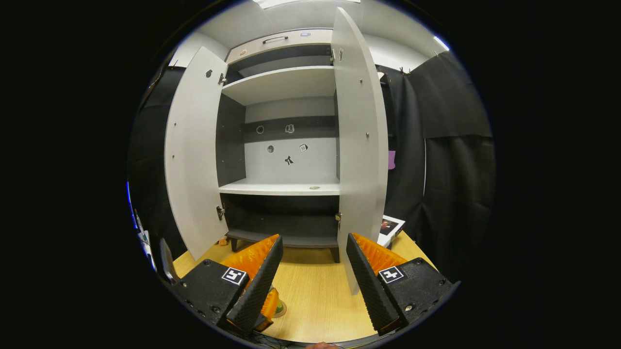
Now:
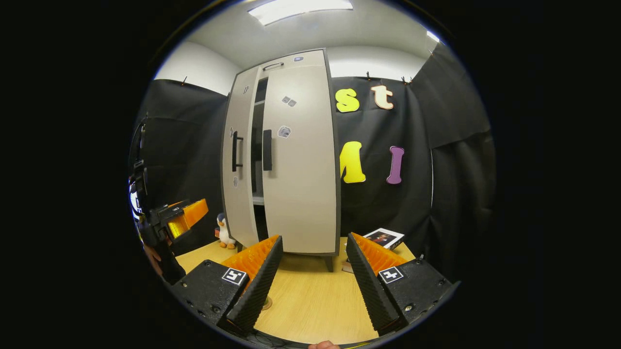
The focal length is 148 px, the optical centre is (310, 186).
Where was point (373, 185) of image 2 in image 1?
hidden
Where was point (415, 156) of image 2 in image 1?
[409, 144]
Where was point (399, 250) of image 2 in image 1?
[399, 237]
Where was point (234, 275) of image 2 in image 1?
on the gripper
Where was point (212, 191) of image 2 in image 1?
hidden
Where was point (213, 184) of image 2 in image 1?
hidden
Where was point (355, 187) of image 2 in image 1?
hidden
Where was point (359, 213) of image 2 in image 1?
hidden
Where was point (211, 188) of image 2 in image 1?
hidden
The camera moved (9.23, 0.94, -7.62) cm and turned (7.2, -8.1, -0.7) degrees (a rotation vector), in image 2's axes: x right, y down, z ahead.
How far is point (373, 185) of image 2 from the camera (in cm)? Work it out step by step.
Match in image 1: hidden, so can't triangulate
Estimated depth ~ 99.3 cm
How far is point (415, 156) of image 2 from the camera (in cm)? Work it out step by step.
Match in image 1: (409, 144)
Lens distortion: too large to triangulate
Estimated depth ~ 92.3 cm
